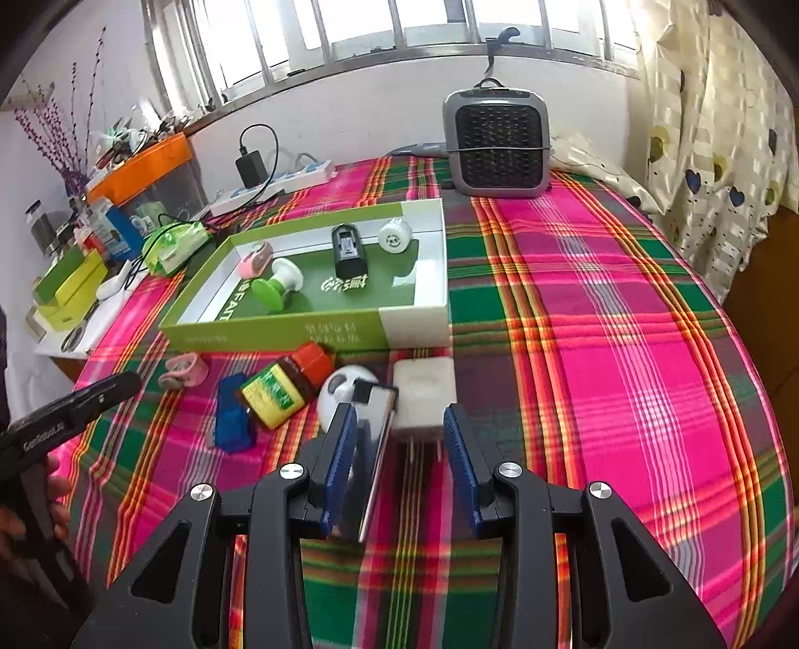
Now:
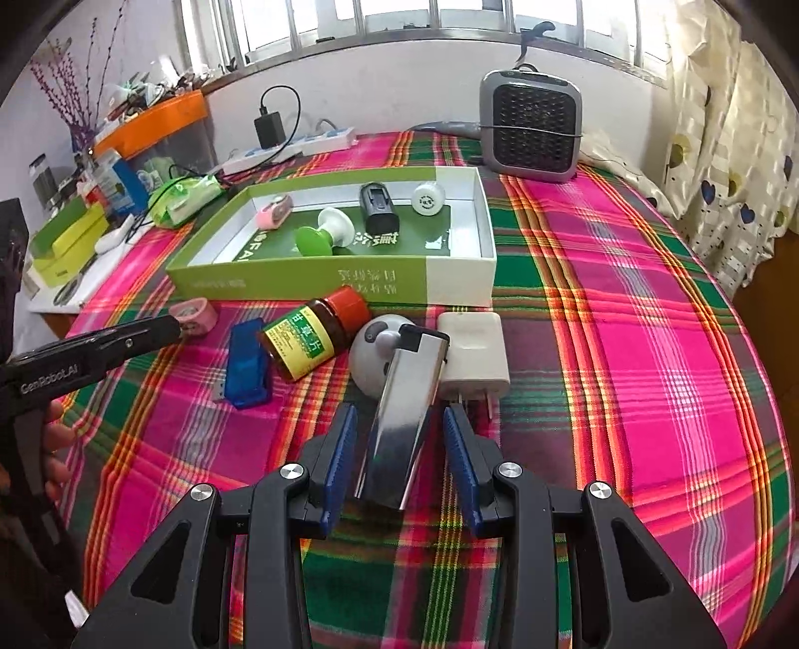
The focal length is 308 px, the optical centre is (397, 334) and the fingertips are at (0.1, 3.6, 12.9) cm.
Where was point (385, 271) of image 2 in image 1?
[346, 324]
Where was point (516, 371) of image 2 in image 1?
[471, 410]
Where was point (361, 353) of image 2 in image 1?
[325, 404]
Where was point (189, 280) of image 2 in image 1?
[179, 336]
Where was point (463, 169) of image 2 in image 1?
[429, 202]
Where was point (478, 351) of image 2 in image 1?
[427, 398]
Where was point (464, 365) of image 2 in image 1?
[413, 413]
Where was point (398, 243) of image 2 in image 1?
[367, 286]
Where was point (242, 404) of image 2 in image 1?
[232, 450]
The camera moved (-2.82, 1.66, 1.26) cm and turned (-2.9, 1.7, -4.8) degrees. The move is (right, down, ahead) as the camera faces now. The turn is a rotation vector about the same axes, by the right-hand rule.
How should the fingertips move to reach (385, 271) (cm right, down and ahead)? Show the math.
Match in image 1: (346, 324)
Lens distortion: small
With the camera's turn undone = (346, 324) rotated by (2.9, -1.7, 4.8) degrees = (338, 304)
Shift in x = 338 - 385 = -47 px
Pixels from centre = 338 - 397 = -59 px
Depth = (focal length × move right - pixels from centre × move ahead) / shift = (308 × (-2.82) - (-59) × 1.26) / (-47) = (-868.56 - (-74.34)) / (-47) = -794.22 / (-47) = 16.9 cm
Right of the camera = (x - centre x) × depth / focal length = (385 - 397) × 16.9 / 308 = -0.7 cm
Down from the camera = (y - centre y) × depth / focal length = (271 - 334) × 16.9 / 308 = -3.5 cm
From the fingertips = (right, down, depth) - fingertips = (-0.7, -3.5, 16.9) - (0.1, 3.6, 12.9) = (-0.8, -7.1, 4.0) cm
Between the fingers? no
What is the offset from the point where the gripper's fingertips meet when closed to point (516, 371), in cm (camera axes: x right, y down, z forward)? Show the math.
Match in image 1: (471, 410)
Lens distortion: small
With the camera's turn undone = (471, 410) rotated by (2.9, -1.7, 4.8) degrees = (455, 399)
Shift in x = 455 - 516 = -61 px
Pixels from centre = 455 - 397 = 58 px
Depth = (focal length × move right - pixels from centre × move ahead) / shift = (308 × (-2.82) - 58 × 1.26) / (-61) = (-868.56 - 73.08) / (-61) = -941.64 / (-61) = 15.4 cm
Right of the camera ≈ 6.3 cm
Down from the camera ≈ 1.9 cm
From the fingertips = (right, down, depth) - fingertips = (6.3, 1.9, 15.4) - (0.1, 3.6, 12.9) = (6.2, -1.7, 2.5) cm
Between the fingers? no
